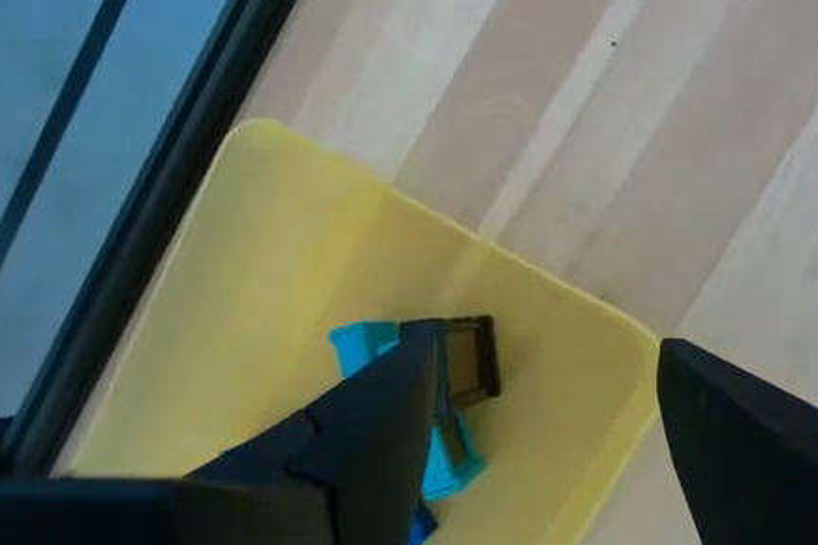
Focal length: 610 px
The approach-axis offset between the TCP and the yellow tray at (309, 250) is 18 centimetres.
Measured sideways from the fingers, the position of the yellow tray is 10 centimetres left.
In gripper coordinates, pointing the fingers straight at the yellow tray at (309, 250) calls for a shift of 10 centimetres left and 4 centimetres down.
